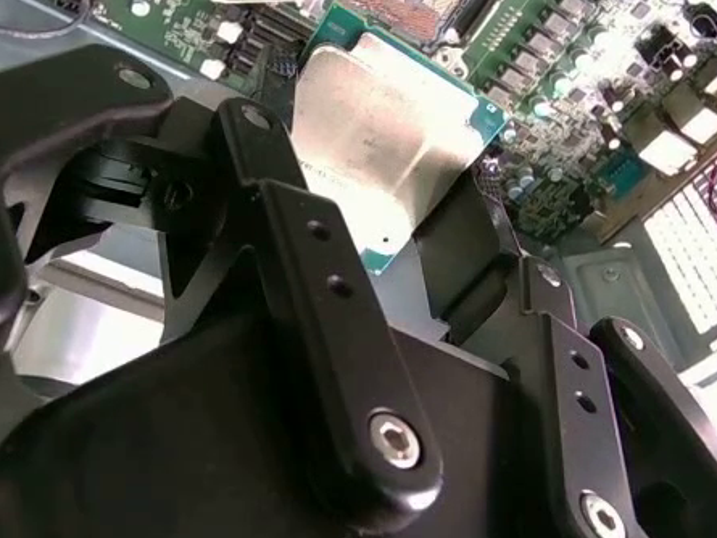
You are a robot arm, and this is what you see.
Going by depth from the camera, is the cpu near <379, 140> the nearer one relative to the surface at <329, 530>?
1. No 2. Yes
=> 1
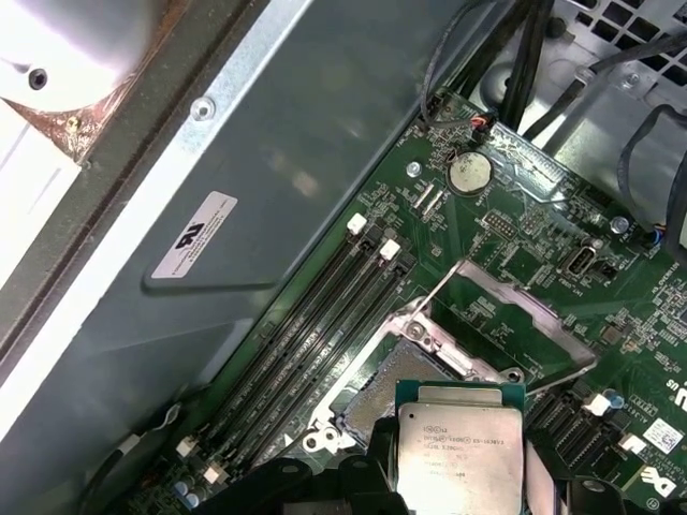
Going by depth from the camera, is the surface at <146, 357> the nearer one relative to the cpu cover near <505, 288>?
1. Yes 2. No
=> 1
